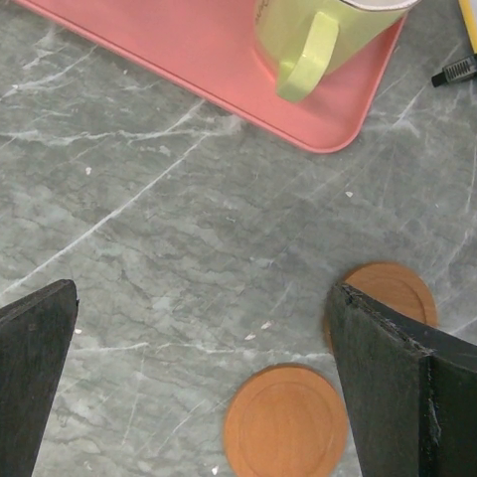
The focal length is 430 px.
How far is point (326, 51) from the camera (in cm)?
21.9
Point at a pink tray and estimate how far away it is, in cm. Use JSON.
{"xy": [187, 37], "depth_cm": 31.0}
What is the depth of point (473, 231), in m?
0.34
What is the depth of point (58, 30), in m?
0.30
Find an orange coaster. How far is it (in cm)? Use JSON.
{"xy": [387, 280], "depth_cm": 32.2}
